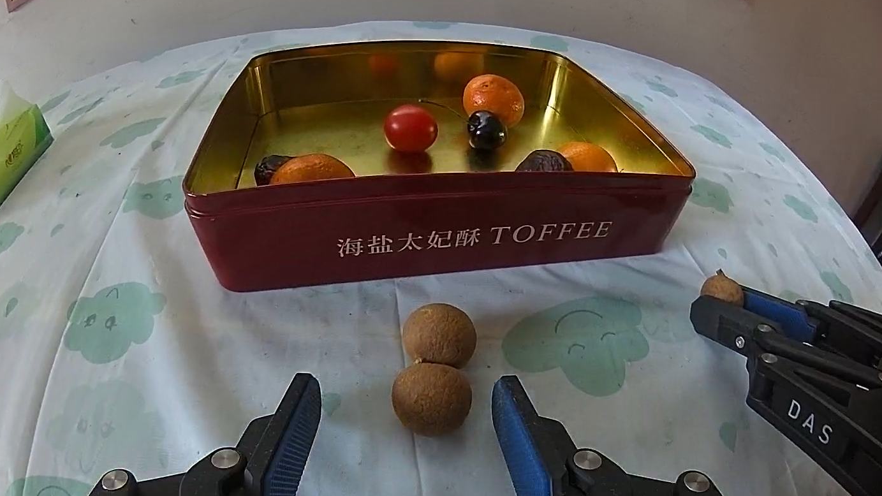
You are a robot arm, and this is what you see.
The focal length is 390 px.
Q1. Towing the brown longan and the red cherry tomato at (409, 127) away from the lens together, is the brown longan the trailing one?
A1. yes

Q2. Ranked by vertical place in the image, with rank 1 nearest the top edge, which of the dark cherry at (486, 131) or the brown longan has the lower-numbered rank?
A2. the dark cherry

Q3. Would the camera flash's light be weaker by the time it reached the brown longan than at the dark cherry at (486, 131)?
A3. no

